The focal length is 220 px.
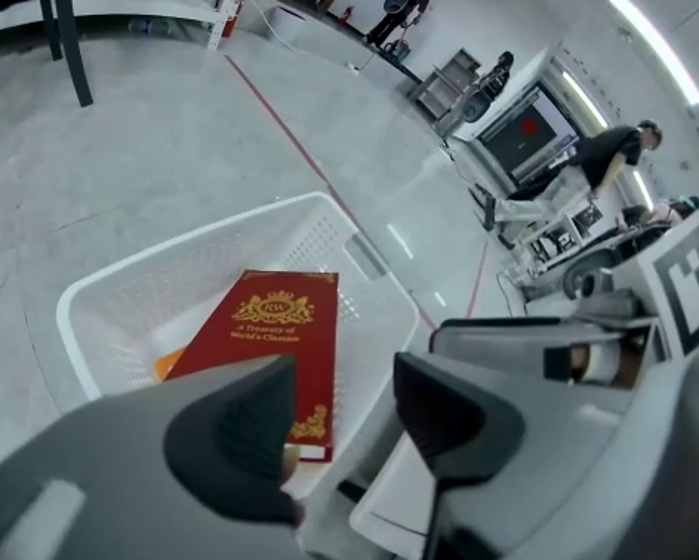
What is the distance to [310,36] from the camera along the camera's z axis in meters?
1.18

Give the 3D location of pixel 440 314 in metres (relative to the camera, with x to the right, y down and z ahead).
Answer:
(0.314, 0.126, 0.753)

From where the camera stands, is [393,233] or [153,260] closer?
[153,260]

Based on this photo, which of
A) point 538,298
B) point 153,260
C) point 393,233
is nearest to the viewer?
point 153,260

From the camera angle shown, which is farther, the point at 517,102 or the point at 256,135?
the point at 517,102

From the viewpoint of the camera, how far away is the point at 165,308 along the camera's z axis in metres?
0.25

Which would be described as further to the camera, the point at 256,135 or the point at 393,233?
the point at 393,233

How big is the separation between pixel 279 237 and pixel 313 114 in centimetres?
83.5

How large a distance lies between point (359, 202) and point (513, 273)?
1.60m

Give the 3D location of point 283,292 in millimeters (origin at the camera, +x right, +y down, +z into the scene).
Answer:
(-97, 20, 325)

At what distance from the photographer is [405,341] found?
305 mm

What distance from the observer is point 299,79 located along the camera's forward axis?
940 millimetres

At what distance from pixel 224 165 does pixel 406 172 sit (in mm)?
973

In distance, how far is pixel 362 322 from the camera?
40.7 centimetres

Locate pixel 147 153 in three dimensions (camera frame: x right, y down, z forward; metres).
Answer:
(-0.474, -0.275, 0.353)

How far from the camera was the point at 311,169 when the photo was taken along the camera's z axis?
26.20 inches

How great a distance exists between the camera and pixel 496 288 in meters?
1.22

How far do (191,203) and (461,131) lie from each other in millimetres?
4516

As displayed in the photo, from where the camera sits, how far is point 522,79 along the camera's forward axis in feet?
7.80

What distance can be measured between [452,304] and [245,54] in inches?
62.95

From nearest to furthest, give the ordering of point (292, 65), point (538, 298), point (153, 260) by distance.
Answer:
point (153, 260) → point (292, 65) → point (538, 298)

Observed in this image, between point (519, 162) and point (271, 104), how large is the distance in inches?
298.03

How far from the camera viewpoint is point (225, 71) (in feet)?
2.00
